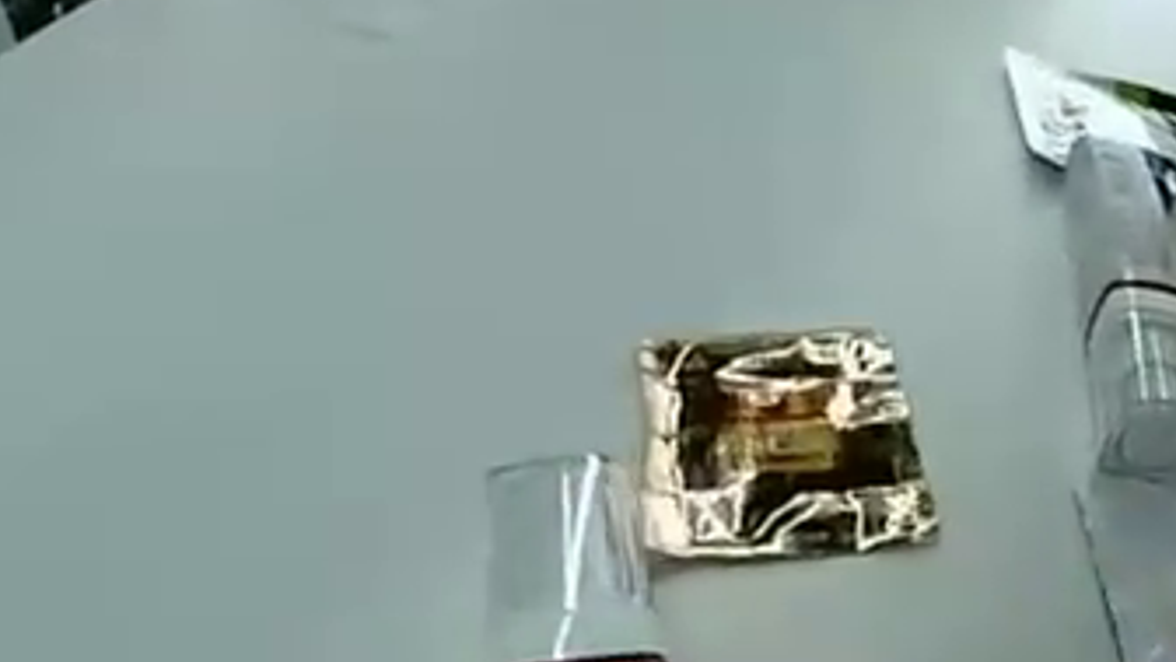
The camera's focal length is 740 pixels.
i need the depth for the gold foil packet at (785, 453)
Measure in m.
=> 0.161 meters.
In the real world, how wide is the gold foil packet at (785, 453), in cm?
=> 6.2 centimeters.
